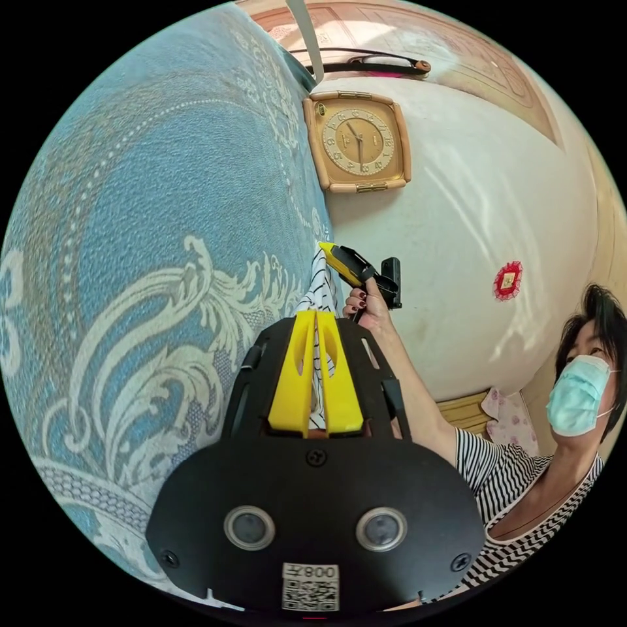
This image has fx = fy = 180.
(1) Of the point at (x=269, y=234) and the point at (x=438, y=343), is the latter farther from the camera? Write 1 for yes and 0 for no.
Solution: 1
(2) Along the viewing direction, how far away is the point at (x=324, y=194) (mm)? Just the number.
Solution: 874
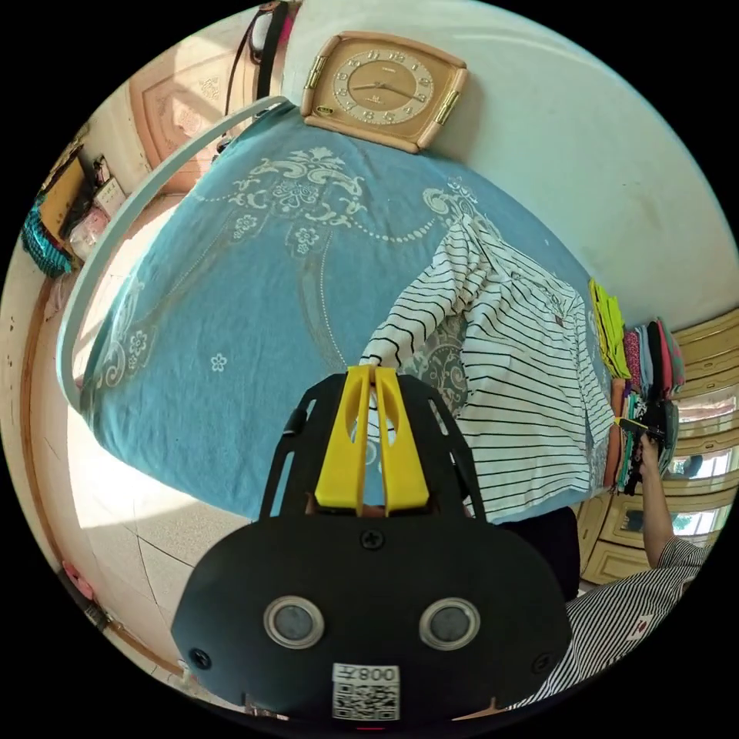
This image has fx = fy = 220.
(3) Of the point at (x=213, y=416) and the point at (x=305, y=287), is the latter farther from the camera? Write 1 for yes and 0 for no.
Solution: 1
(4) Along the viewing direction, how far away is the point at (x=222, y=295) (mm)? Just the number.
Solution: 384
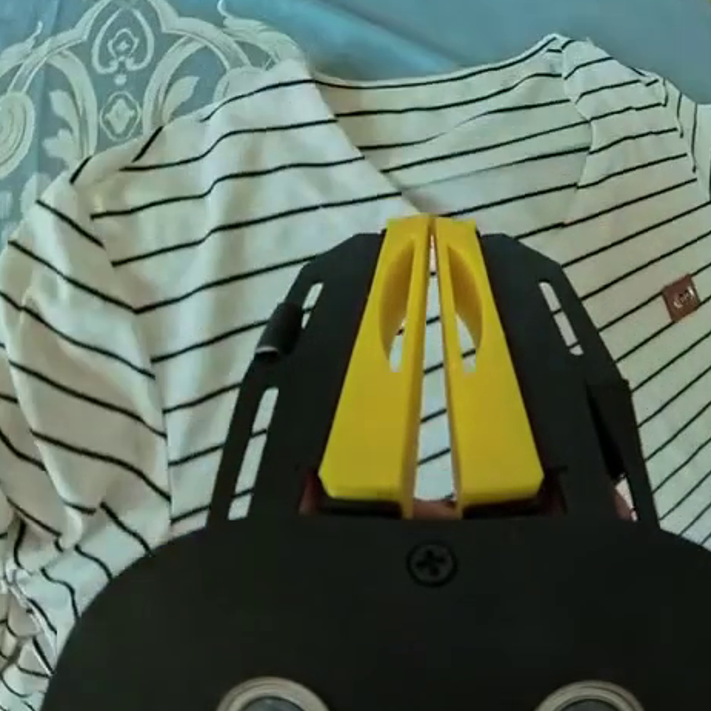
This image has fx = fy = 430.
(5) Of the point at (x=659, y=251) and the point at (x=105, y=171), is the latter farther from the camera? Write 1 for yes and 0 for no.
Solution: 0
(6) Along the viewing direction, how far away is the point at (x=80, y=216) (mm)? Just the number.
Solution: 279
